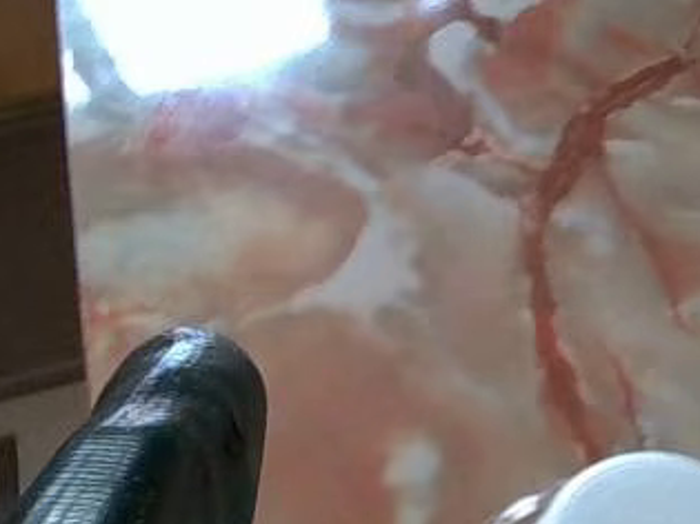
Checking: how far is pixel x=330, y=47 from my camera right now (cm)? Roughly 34.5 centimeters from the viewpoint.
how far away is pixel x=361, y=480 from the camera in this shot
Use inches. The camera is 9.6 inches from pixel x=361, y=480.
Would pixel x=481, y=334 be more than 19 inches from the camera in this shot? No
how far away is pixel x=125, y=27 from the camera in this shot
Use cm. Around 36.7 centimeters.
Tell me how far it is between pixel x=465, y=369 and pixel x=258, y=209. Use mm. 90 millimeters
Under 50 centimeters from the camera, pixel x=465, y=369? Yes
